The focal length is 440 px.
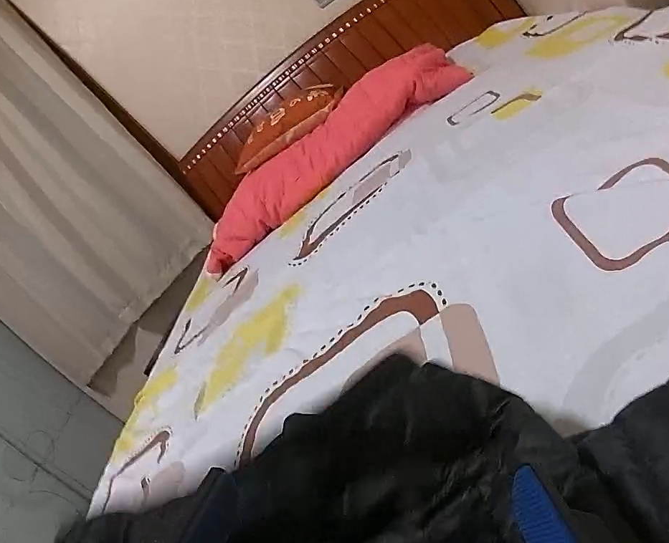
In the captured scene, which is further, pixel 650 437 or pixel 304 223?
pixel 304 223

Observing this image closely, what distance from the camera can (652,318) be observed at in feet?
0.586

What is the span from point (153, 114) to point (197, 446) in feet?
4.865

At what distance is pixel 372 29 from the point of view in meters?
1.336

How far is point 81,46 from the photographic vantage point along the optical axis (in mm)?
1415

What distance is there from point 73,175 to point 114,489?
142.1 cm

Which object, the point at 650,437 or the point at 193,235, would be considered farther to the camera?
the point at 193,235

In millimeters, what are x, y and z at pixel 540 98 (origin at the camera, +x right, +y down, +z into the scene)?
(271, -253, 526)

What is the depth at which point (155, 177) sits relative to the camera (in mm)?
1529

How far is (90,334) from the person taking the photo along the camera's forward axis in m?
1.916

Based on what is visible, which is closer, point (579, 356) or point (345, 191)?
point (579, 356)

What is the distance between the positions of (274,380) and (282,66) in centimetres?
132.2

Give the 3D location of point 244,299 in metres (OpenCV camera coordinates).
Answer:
(-0.165, 0.047, 0.796)

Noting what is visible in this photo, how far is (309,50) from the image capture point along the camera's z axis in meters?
1.407

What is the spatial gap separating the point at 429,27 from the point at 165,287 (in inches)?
56.05

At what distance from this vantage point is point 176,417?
608mm

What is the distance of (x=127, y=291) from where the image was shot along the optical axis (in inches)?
68.34
